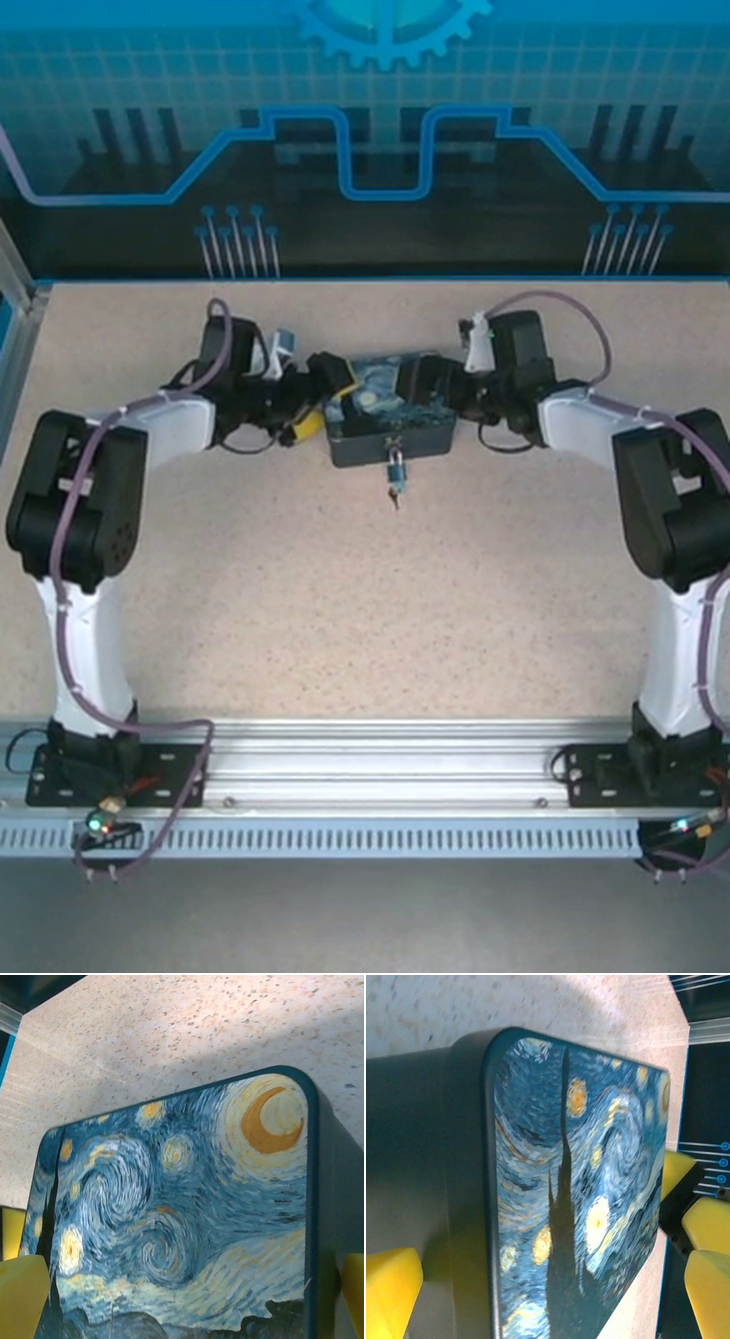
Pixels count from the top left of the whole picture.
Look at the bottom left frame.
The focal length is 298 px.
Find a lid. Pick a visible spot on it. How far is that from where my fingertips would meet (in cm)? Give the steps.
Where the fingertips would meet: pixel (192, 1270), depth: about 9.3 cm
Lid: pixel (187, 1202), depth: about 10.0 cm
Forward = object depth - fingertip depth = 10.0 - 9.3 = 0.7 cm
Right of the fingertips: about -0.2 cm
Down from the fingertips: about -2.0 cm
Total distance = sqrt(forward^2 + right^2 + down^2) = sqrt(0.7^2 + (-0.2)^2 + (-2.0)^2) = 2.1 cm
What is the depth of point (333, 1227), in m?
0.085
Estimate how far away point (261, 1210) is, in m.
0.082
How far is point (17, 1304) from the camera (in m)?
0.079
